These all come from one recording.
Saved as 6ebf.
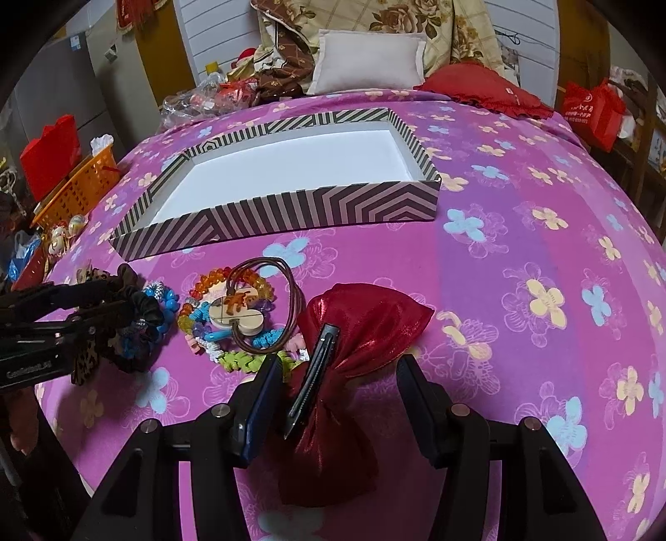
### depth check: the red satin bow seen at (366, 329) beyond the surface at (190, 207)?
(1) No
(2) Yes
1

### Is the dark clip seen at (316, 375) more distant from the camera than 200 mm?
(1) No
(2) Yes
1

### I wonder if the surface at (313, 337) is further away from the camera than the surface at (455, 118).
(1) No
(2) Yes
1

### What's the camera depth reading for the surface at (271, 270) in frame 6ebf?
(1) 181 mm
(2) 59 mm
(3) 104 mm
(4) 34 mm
1

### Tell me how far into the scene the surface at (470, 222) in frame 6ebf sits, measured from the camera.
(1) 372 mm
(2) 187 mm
2

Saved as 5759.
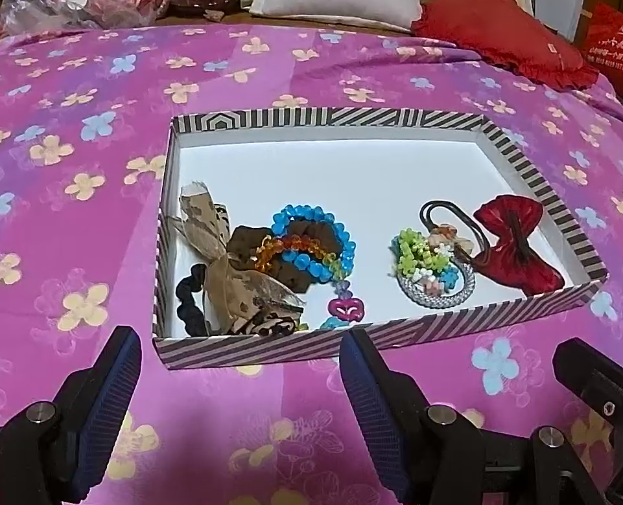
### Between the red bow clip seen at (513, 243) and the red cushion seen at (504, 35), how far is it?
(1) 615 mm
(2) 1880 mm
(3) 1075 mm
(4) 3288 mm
1

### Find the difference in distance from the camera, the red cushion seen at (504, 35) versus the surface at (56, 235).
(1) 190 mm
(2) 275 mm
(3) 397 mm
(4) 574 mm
3

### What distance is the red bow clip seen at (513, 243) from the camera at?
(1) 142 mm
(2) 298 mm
2

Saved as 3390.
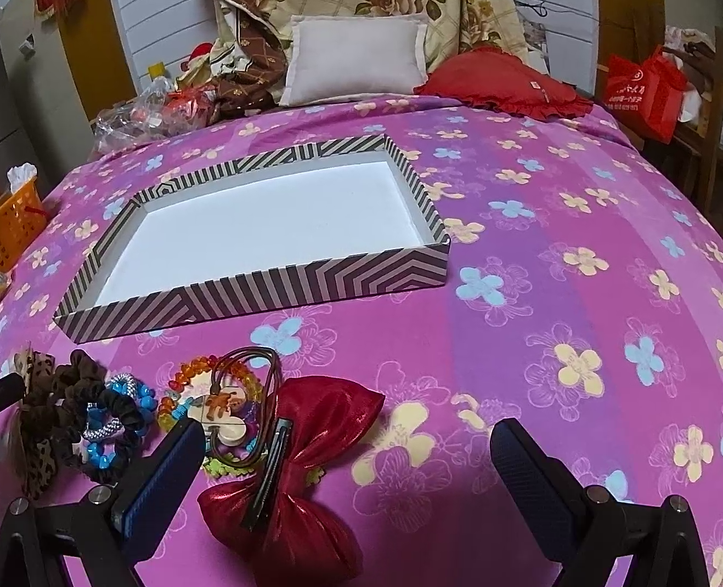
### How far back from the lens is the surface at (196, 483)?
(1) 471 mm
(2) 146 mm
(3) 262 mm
2

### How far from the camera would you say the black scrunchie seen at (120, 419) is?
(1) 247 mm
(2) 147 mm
2

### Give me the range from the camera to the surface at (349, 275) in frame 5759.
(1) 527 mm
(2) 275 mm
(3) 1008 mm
2

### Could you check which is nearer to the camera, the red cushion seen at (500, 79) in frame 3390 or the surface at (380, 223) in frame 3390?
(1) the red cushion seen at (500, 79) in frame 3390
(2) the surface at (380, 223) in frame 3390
2

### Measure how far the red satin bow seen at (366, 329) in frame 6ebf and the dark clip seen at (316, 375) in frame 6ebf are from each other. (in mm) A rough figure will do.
29 mm.

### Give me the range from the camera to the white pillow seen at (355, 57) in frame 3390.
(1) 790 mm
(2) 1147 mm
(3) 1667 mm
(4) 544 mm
1

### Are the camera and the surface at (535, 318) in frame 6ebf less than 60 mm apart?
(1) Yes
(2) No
2

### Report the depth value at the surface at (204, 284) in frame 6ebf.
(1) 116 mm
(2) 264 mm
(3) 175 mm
3

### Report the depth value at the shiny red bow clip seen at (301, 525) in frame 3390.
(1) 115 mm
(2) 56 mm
1

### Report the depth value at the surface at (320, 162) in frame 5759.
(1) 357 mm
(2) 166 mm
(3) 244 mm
1

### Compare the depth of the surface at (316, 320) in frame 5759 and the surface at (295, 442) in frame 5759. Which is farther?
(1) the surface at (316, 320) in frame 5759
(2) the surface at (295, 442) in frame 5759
1

